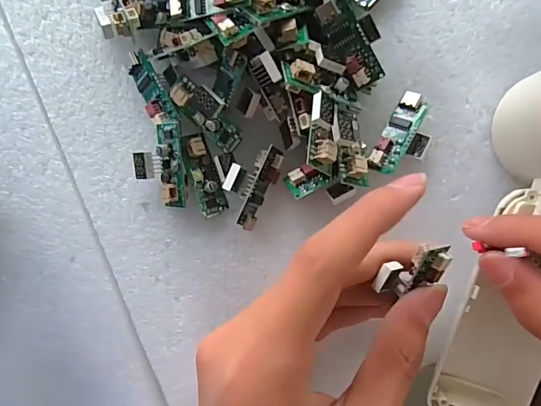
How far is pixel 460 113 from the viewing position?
0.20m

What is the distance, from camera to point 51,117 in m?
0.19

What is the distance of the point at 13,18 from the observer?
0.20 m

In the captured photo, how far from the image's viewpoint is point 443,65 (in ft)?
0.65

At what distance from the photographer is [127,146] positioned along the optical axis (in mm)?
195

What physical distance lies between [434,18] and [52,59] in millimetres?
182

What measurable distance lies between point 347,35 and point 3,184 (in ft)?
0.56

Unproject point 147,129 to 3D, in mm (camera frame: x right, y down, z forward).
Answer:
(-58, -34, 196)

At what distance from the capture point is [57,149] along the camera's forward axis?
0.639ft

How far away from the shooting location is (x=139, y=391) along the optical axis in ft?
0.64

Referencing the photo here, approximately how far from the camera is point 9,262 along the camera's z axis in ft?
0.64

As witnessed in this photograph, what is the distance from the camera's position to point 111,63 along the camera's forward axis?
197mm

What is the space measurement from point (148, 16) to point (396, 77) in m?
0.12

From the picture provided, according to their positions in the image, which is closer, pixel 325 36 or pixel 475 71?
pixel 325 36

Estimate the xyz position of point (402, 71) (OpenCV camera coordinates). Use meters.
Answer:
(0.062, -0.062, 0.197)

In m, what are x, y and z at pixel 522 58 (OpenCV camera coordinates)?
(0.122, -0.070, 0.201)

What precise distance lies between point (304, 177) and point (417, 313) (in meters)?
0.07

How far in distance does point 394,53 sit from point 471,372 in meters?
0.15

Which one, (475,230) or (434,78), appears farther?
(434,78)

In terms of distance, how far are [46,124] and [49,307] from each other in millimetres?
86
